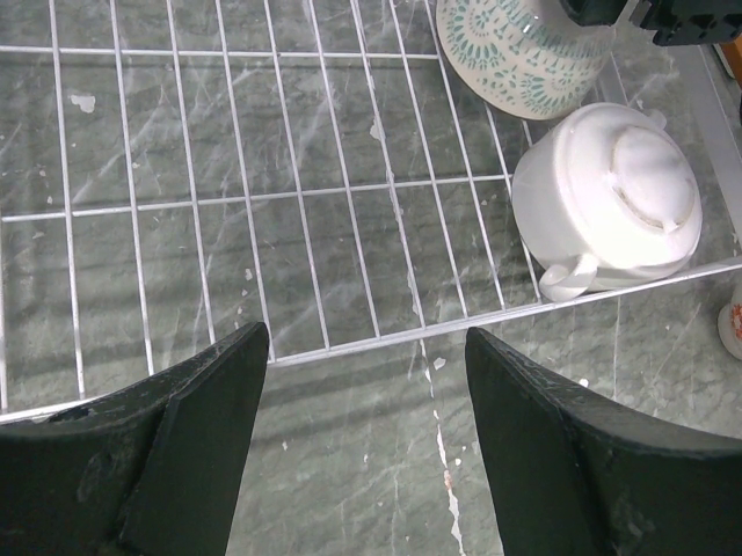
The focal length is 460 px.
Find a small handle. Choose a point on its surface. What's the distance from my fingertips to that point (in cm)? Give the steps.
Where the fingertips would meet: pixel (373, 338), depth ≈ 14.9 cm
Small handle: pixel (564, 279), depth ≈ 24.2 cm
Ahead = object depth - fingertip depth = 24.2 - 14.9 = 9.3 cm
Right of the fingertips ≈ 10.3 cm
Down from the fingertips ≈ -1.9 cm
Straight-line distance = √(ahead² + right² + down²) = √(9.3² + 10.3² + (-1.9)²) = 14.0 cm
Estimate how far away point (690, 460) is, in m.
0.047
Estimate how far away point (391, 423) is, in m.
0.268
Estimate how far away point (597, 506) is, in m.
0.066
